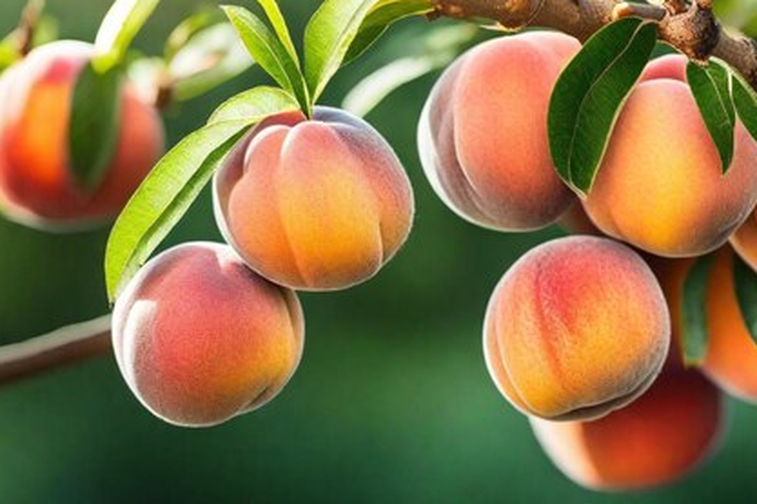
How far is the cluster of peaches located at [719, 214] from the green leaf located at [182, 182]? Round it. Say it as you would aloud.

Eighteen centimetres

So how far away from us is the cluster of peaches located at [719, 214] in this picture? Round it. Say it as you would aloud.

Seventy-seven centimetres

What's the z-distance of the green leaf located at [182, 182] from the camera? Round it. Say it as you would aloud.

Seventy-four centimetres

